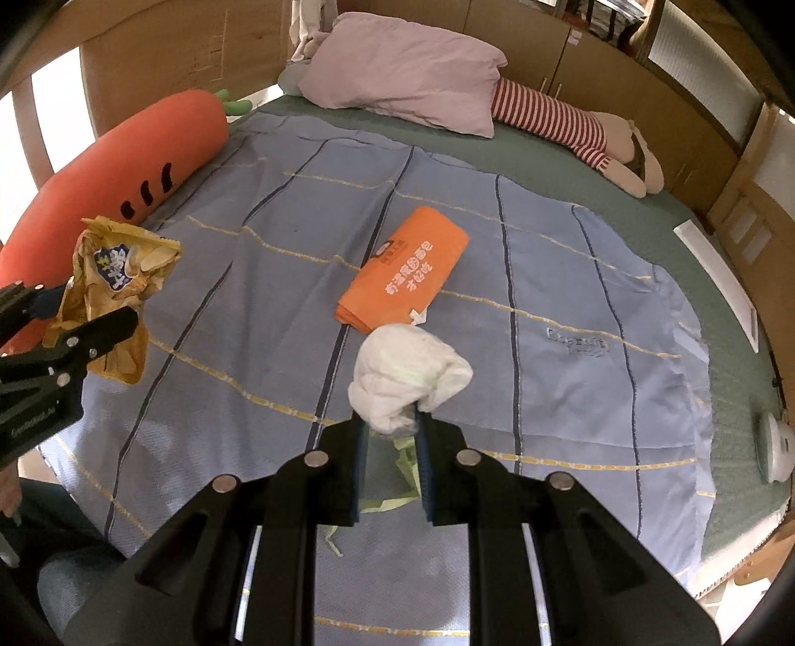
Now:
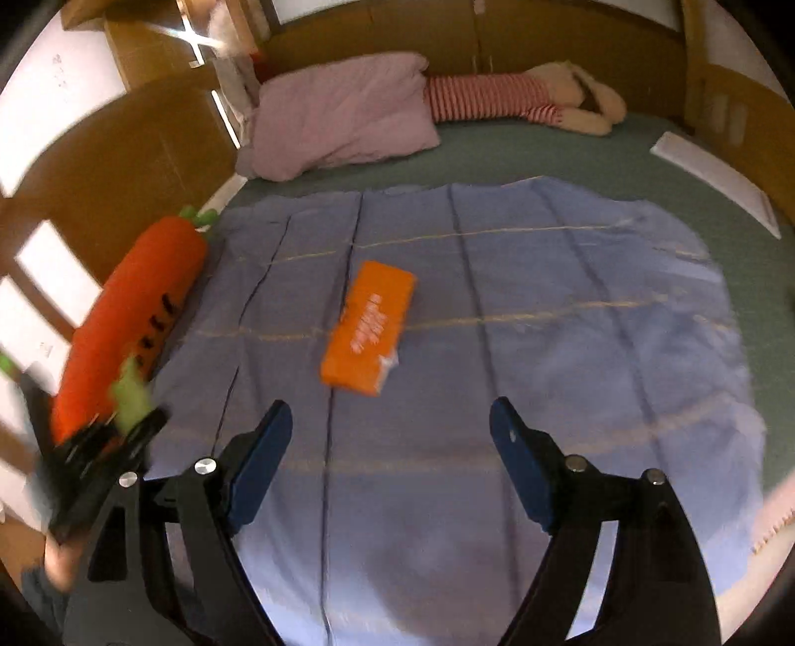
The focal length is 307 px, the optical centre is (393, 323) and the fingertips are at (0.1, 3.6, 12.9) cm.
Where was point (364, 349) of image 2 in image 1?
[397, 293]
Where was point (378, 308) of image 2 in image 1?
[425, 256]
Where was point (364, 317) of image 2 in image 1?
[409, 260]
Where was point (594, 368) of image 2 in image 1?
[604, 393]
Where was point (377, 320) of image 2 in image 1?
[421, 268]
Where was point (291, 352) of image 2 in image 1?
[302, 272]
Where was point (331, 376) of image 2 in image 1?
[349, 310]
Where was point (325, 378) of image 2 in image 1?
[341, 310]
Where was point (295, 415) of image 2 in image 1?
[291, 342]
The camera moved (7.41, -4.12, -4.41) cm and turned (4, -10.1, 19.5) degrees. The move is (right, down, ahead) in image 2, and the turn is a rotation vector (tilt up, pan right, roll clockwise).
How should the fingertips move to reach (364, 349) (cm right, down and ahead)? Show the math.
In image 1: (397, 293)
Lens distortion: small
Corrected for the turn = (397, 293) rotated by (-4, 10.1, -19.5) degrees = (444, 305)
Parallax in x = 444 - 364 = 80 px
Pixels from centre = 444 - 393 = 51 px
Depth = (focal length × move right - pixels from centre × move ahead) / parallax = (307 × 7.41 - 51 × (-4.41)) / 80 = (2274.87 - (-224.91)) / 80 = 2499.78 / 80 = 31.2 cm
Right of the camera = (x - centre x) × depth / focal length = (364 - 393) × 31.2 / 307 = -2.9 cm
Down from the camera = (y - centre y) × depth / focal length = (349 - 323) × 31.2 / 307 = 2.6 cm
Offset = (right, down, depth) - fingertips = (-2.9, 2.6, 31.2) - (0.1, 3.6, 12.9) = (-3.0, -1.0, 18.3) cm
Between the fingers? no
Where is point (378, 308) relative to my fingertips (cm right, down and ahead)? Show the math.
In image 1: (425, 256)
Lens distortion: small
Corrected for the turn = (425, 256) rotated by (-4, 10.1, -19.5) degrees = (458, 260)
Parallax in x = 458 - 378 = 80 px
Pixels from centre = 458 - 393 = 65 px
Depth = (focal length × move right - pixels from centre × move ahead) / parallax = (307 × 7.41 - 65 × (-4.41)) / 80 = (2274.87 - (-286.65)) / 80 = 2561.52 / 80 = 32.0 cm
Right of the camera = (x - centre x) × depth / focal length = (378 - 393) × 32.0 / 307 = -1.6 cm
Down from the camera = (y - centre y) × depth / focal length = (308 - 323) × 32.0 / 307 = -1.6 cm
Offset = (right, down, depth) - fingertips = (-1.6, -1.6, 32.0) - (0.1, 3.6, 12.9) = (-1.7, -5.2, 19.1) cm
Between the fingers? no
